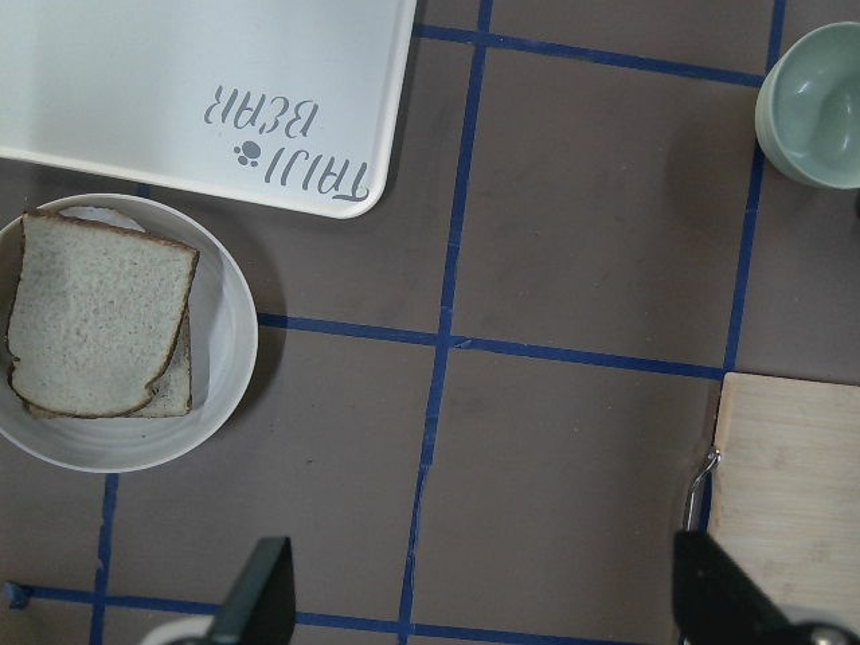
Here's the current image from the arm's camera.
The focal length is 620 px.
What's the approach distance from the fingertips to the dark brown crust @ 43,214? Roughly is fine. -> 30 centimetres.
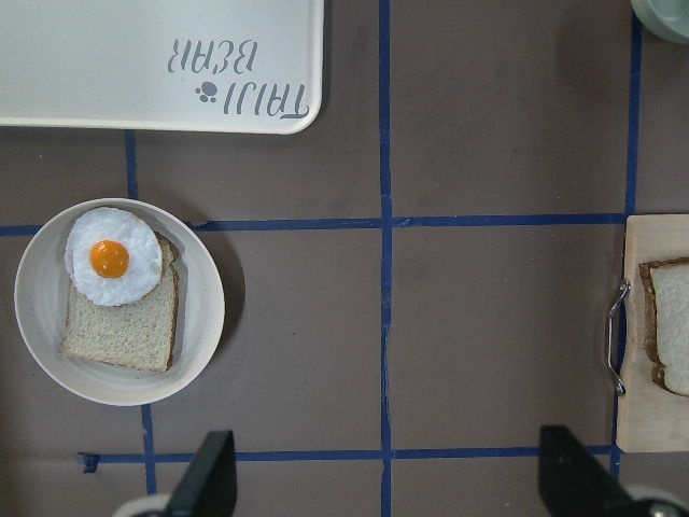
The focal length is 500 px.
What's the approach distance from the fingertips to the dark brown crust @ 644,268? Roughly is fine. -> 32 centimetres.
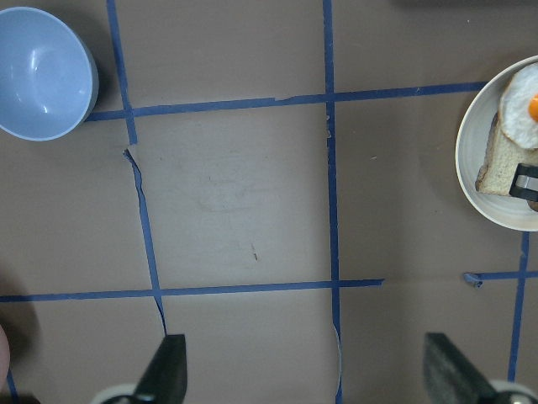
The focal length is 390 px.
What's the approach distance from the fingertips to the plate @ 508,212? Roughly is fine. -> 31 centimetres.
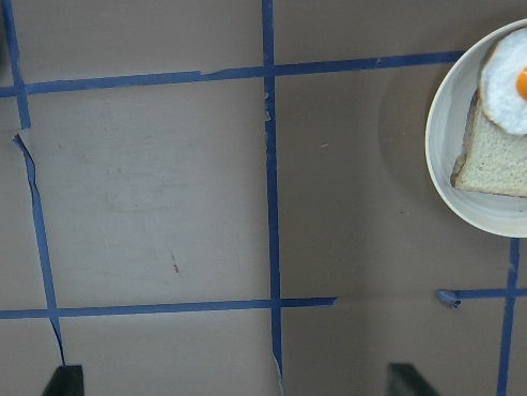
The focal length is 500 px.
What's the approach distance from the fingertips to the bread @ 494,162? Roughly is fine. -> 30 centimetres.
